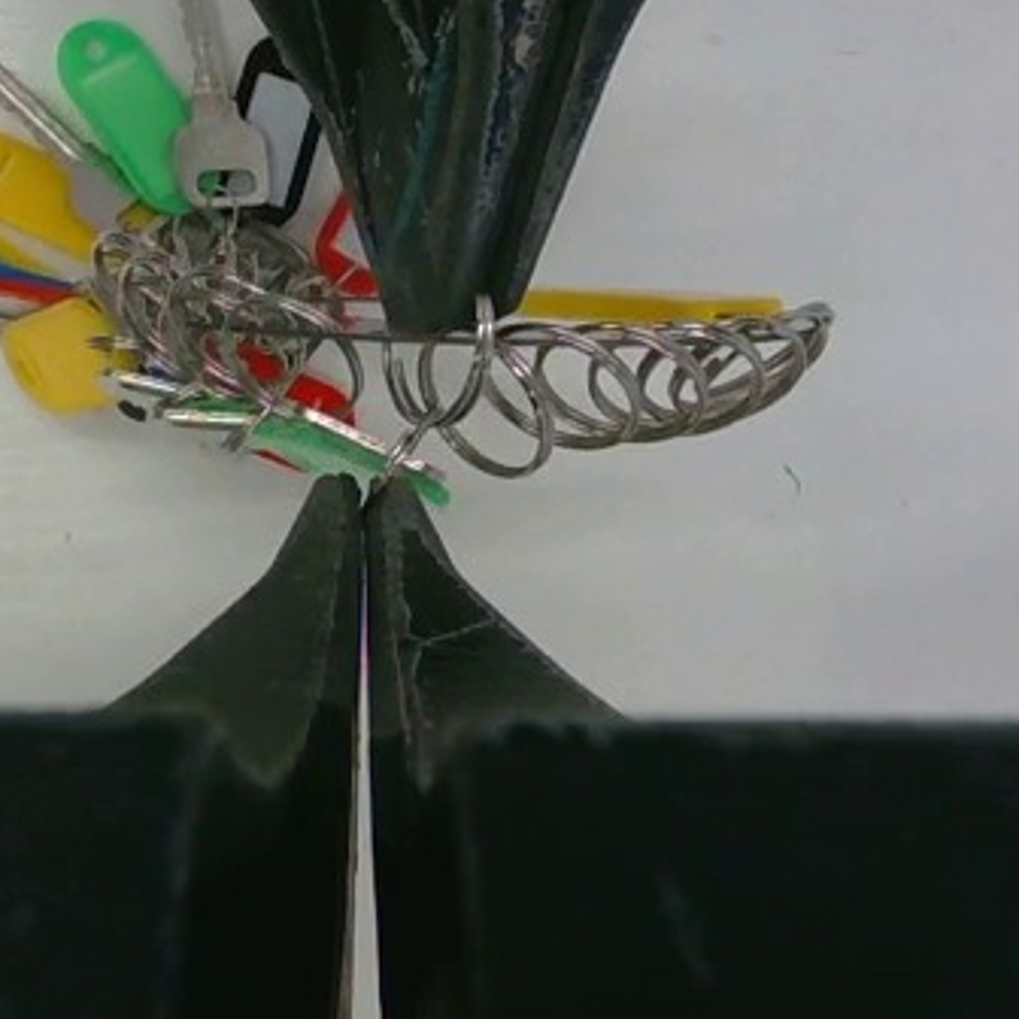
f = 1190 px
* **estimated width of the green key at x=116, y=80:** 0.02 m
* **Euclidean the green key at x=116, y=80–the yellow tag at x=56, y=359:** 0.06 m
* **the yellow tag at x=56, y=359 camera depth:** 0.25 m
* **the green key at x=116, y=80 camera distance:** 0.26 m
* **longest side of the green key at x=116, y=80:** 0.04 m
